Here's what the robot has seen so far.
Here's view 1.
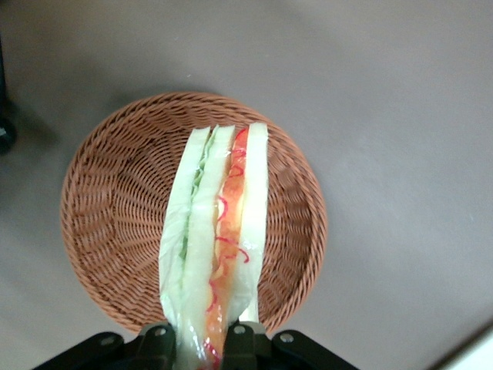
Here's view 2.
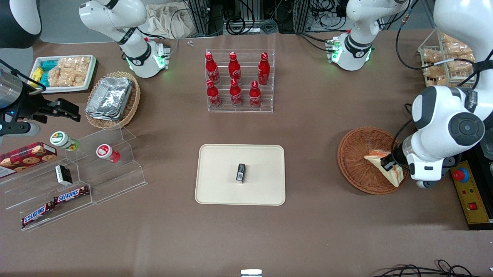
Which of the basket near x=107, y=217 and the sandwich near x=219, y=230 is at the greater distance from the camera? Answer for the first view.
basket
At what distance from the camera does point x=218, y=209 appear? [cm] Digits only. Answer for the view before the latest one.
14.3
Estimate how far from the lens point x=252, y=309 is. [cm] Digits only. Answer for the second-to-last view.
13.9
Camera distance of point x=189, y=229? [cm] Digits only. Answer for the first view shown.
14.0
